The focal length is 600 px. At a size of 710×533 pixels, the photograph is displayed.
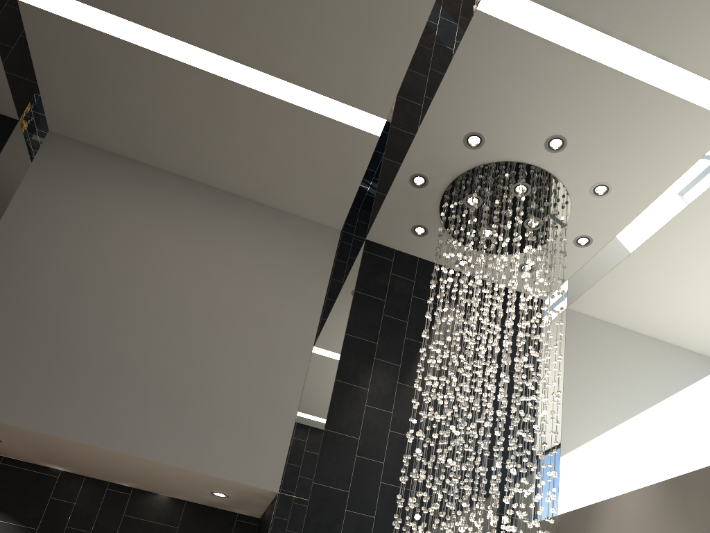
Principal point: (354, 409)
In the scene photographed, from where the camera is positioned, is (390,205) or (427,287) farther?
(427,287)

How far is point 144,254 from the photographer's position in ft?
19.8

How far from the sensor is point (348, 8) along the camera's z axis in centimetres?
455

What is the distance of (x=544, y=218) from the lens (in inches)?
213

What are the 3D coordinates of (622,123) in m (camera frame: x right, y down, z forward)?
(2.24, -2.40, 5.00)

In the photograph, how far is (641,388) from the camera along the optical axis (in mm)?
7252

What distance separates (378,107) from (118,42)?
231 centimetres

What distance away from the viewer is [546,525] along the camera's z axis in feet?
20.5

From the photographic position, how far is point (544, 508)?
6.30m

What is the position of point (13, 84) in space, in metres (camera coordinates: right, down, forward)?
(-3.30, -3.14, 5.77)

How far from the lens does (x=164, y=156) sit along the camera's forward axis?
20.6ft

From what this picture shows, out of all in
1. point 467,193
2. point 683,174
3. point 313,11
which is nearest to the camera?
point 313,11

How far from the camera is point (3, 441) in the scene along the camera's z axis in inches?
223

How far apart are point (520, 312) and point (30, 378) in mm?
4533

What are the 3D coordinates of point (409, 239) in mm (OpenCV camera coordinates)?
(616, -1928, 6766)

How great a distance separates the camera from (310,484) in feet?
18.7

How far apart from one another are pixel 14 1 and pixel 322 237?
11.0 ft

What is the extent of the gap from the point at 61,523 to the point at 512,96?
586 centimetres

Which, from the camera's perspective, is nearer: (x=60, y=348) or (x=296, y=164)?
(x=60, y=348)

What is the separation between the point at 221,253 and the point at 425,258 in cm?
235

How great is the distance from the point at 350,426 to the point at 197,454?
151 centimetres

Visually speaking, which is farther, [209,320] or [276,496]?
[209,320]

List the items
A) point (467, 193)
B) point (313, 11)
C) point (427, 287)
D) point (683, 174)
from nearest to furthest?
point (313, 11), point (683, 174), point (467, 193), point (427, 287)
